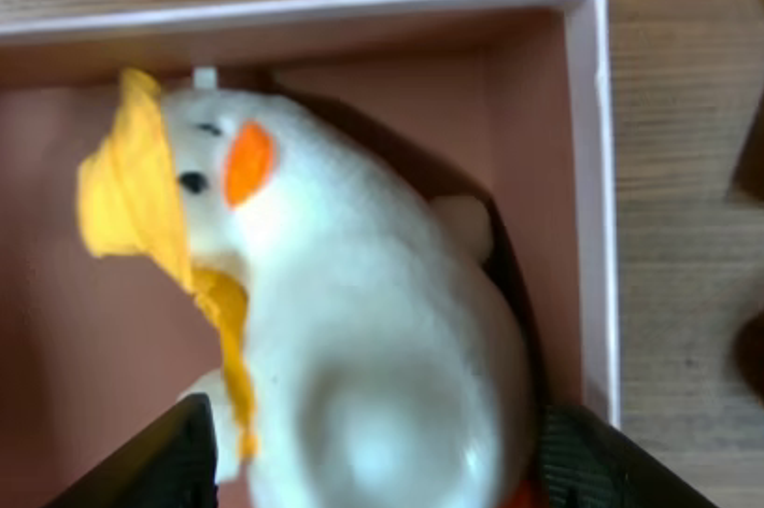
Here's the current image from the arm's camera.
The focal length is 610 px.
From the end effector fingertips to the box @ column 2, row 350 it is 15.2 centimeters.
